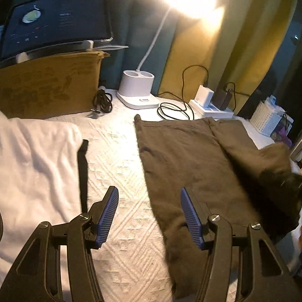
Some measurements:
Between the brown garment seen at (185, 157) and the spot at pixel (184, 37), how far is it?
~0.310m
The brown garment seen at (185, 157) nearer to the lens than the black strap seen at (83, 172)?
no
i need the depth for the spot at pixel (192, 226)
~0.081m
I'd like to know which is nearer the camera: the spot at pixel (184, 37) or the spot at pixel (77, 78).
the spot at pixel (77, 78)
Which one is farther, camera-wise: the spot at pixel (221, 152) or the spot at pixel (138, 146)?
the spot at pixel (221, 152)
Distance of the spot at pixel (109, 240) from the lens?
~0.128m
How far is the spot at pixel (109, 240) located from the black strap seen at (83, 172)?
~0.095m
